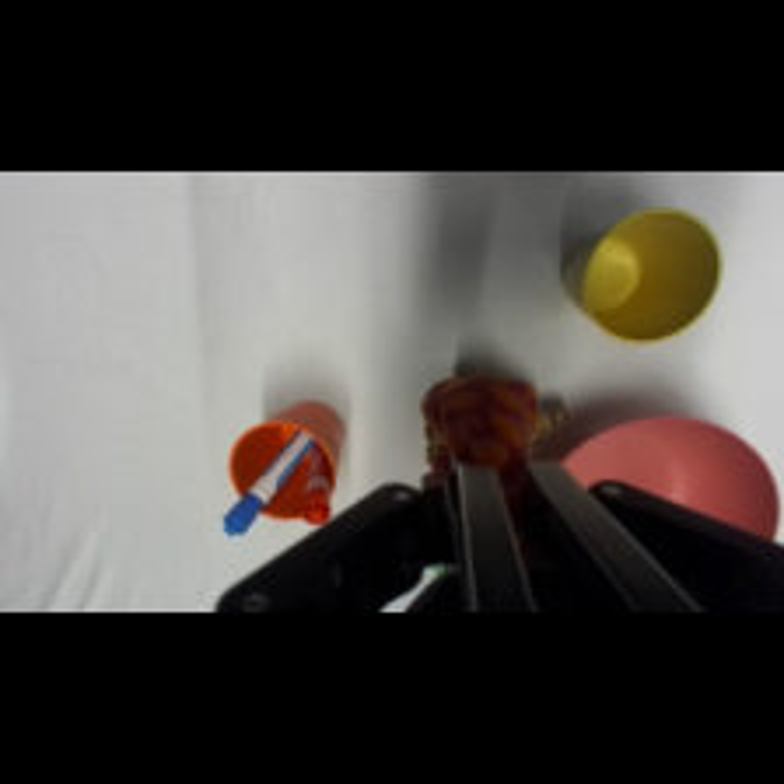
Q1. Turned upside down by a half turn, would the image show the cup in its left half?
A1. Yes

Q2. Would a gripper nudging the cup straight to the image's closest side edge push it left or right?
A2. Right

